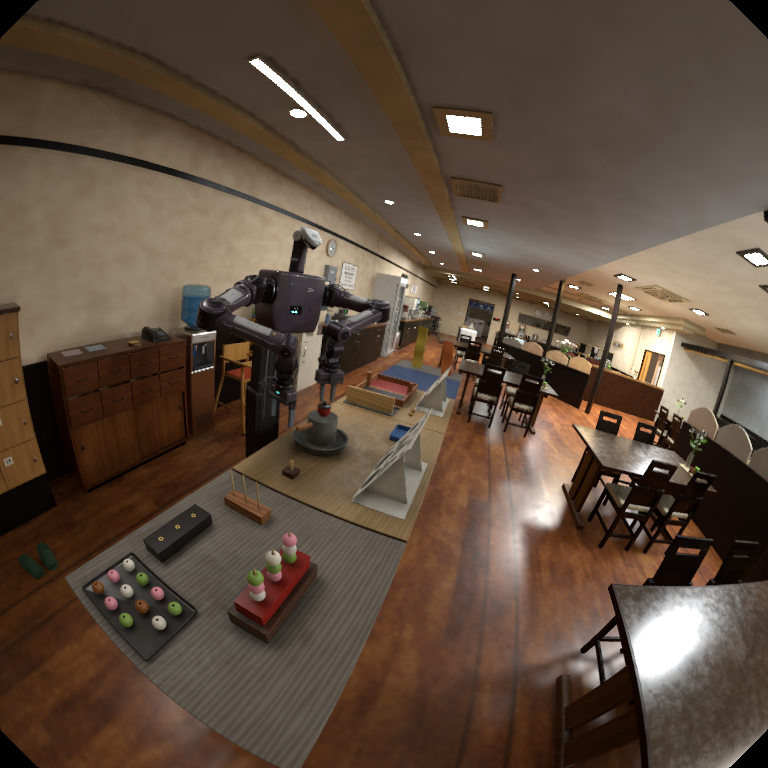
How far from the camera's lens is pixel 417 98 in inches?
53.12

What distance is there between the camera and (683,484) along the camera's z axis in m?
1.664

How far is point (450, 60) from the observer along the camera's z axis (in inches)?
36.42

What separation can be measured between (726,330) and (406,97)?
27.191ft

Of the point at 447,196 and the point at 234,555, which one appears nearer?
the point at 234,555

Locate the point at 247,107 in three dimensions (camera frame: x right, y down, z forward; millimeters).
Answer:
(-1013, -2051, 1500)

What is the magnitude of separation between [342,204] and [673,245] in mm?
4702

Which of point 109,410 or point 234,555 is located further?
point 109,410

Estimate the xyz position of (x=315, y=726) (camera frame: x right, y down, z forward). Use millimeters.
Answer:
(-123, 614, 302)

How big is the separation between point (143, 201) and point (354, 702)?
335.9 cm

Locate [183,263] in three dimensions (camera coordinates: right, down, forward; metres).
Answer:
(-1.800, -1.082, 2.248)

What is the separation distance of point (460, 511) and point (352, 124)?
3.176m

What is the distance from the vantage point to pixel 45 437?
4.096 feet

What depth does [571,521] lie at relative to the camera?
2266 millimetres

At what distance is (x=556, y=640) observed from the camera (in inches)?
44.66

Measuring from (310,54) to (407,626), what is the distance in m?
3.072

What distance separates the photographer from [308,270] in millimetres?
4301

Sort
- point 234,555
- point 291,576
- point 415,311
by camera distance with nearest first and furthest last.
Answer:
1. point 291,576
2. point 234,555
3. point 415,311

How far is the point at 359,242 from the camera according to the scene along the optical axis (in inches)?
222.30

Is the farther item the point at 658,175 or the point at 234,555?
the point at 658,175

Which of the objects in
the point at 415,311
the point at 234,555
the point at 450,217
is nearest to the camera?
the point at 234,555

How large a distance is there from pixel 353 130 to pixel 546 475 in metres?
3.862

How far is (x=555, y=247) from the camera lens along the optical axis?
3962mm
